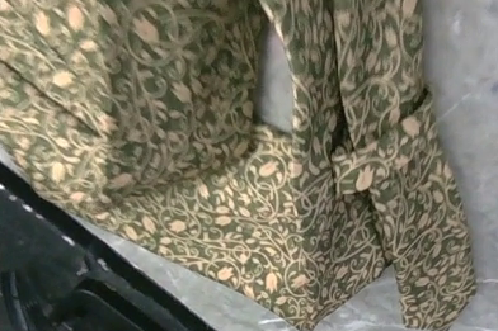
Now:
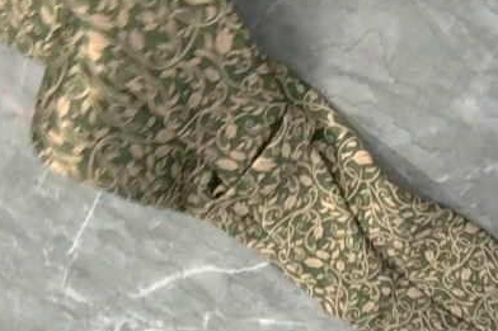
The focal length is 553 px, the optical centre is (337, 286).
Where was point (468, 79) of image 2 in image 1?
out of view
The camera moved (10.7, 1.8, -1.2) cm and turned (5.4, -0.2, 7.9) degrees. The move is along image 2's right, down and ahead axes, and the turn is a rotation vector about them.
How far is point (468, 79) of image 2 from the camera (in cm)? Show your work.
Match in image 1: out of view, so can't triangulate
Estimated depth: about 19.0 cm
